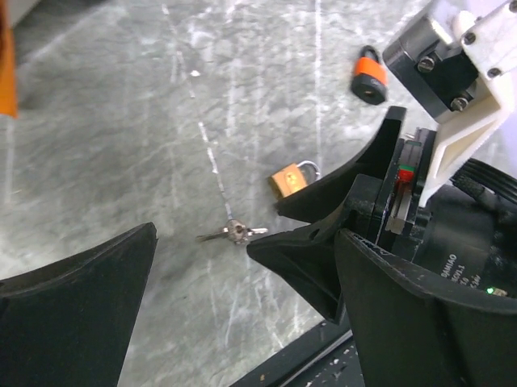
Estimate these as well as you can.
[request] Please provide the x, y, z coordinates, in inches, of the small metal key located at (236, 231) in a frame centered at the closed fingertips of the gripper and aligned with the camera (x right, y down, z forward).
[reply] (-0.5, 0.5, 4.8)
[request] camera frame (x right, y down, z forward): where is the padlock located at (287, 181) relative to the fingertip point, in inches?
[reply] (1.3, -1.2, 5.7)
